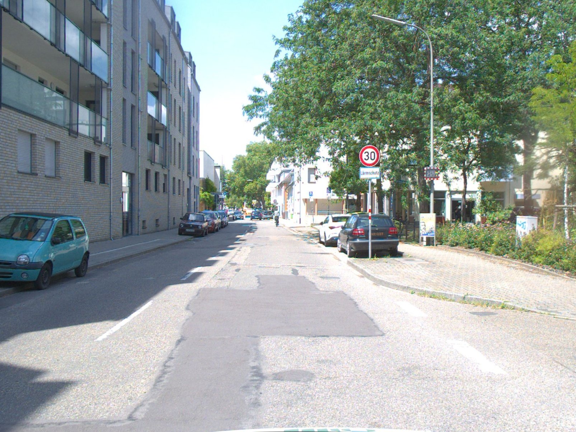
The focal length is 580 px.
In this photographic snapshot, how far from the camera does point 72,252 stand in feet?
42.9

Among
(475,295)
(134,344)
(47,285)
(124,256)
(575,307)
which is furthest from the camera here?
(124,256)

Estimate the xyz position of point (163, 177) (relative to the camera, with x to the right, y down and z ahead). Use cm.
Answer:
(-854, -255, 4019)

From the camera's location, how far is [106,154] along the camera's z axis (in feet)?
88.1

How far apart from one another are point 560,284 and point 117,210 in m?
22.1

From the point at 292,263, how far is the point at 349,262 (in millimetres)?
1825

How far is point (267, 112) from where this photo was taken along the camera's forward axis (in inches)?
1457

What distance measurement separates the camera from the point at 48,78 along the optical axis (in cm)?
2512

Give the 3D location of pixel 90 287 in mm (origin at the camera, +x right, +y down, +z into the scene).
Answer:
(-4112, 1413, 12217)

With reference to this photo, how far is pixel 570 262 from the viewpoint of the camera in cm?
1373

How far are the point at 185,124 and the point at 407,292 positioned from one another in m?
42.9

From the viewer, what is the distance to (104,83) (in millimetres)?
26986

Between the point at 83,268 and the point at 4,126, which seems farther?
the point at 4,126

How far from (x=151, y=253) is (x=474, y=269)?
1315 cm

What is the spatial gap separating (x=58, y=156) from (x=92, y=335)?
1547 cm

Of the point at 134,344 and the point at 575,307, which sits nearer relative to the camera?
the point at 134,344

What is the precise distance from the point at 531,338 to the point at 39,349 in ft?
19.2

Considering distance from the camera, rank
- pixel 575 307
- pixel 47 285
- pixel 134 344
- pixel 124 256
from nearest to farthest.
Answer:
1. pixel 134 344
2. pixel 575 307
3. pixel 47 285
4. pixel 124 256

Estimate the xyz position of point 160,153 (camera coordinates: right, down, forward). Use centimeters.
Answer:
(-864, -403, 3944)

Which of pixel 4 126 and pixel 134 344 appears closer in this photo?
pixel 134 344

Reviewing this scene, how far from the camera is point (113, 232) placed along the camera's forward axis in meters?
27.9

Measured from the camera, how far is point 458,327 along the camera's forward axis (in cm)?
780

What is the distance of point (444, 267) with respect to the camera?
15.0 metres
